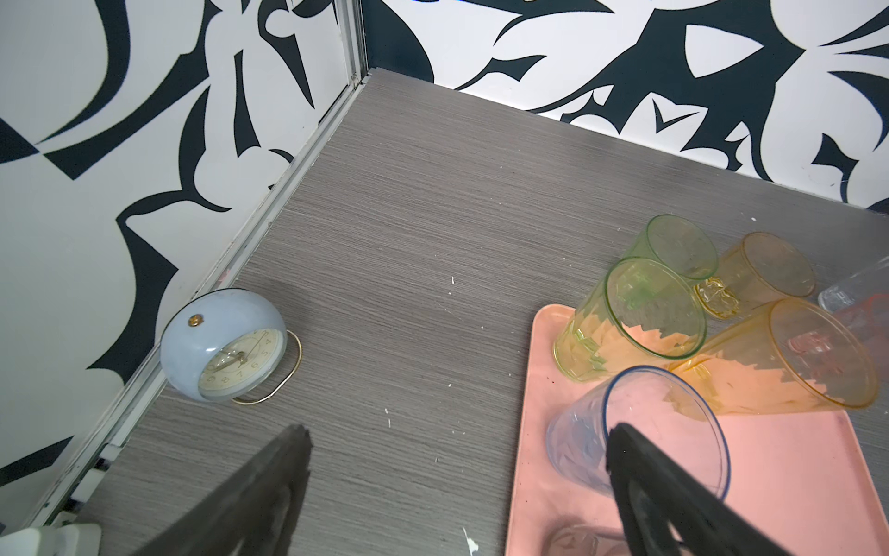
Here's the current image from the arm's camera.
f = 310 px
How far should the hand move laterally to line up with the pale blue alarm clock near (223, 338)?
7.1 in left or so.

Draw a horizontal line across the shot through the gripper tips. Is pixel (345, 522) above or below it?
In the shot, pixel (345, 522) is below the gripper tips.

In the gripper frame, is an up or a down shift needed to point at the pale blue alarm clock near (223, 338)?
It's down.

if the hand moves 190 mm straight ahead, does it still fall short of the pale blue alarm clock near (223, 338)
no

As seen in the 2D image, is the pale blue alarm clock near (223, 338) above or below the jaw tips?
The pale blue alarm clock near (223, 338) appears above the jaw tips in the 2D image.

